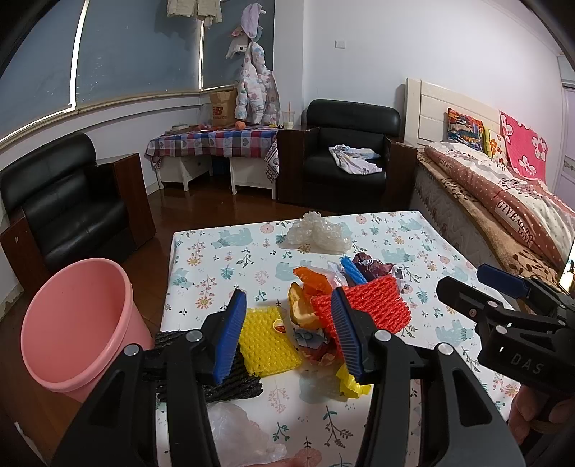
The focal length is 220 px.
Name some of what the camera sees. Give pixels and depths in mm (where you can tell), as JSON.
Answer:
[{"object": "flowered tablecloth", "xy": [216, 266], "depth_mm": 313}, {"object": "pink bucket", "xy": [76, 323]}, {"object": "clear plastic bag", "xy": [240, 434]}, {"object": "yellow foam net", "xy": [265, 341]}, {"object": "black foam net", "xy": [222, 380]}, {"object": "red foam net", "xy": [370, 301]}]

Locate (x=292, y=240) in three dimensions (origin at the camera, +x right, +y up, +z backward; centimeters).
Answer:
(0.6, -0.7, -34.9)

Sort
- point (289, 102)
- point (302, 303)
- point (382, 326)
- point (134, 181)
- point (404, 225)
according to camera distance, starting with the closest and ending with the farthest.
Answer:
point (382, 326), point (302, 303), point (404, 225), point (134, 181), point (289, 102)

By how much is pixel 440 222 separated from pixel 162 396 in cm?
104.1

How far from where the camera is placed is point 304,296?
0.235m

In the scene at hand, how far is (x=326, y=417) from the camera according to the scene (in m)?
0.145

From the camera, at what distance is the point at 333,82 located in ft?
5.311

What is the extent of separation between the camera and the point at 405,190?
1.254m

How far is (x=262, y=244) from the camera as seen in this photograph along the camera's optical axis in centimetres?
36.2

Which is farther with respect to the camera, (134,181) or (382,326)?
(134,181)

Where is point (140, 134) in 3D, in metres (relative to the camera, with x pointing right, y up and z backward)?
(-1.353, 0.930, -1.534)

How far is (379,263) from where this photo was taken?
0.258 metres

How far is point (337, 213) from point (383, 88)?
1.270m

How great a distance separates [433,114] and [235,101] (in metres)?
1.712

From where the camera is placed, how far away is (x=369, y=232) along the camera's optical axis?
15.77 inches

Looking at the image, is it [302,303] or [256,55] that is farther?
[256,55]

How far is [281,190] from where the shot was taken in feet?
5.118

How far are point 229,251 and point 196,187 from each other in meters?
1.863
